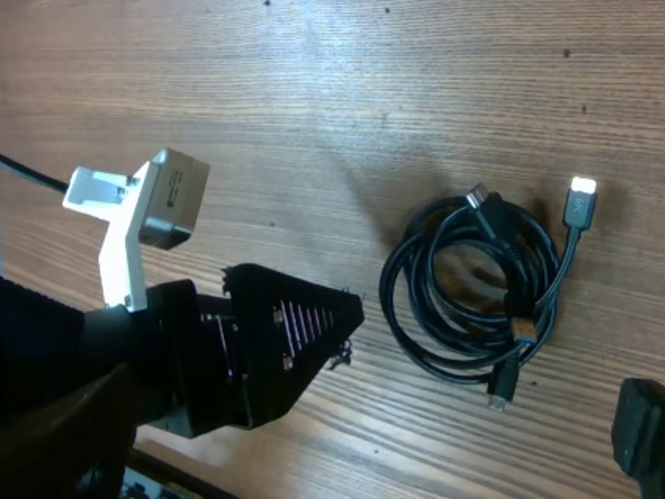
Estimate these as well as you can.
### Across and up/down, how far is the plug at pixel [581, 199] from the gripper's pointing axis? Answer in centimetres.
10.7 cm to the right, 3.5 cm down

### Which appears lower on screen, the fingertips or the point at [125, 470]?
the point at [125, 470]

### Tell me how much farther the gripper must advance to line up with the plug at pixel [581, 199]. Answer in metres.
0.185 m

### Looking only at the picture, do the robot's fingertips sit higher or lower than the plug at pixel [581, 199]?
lower

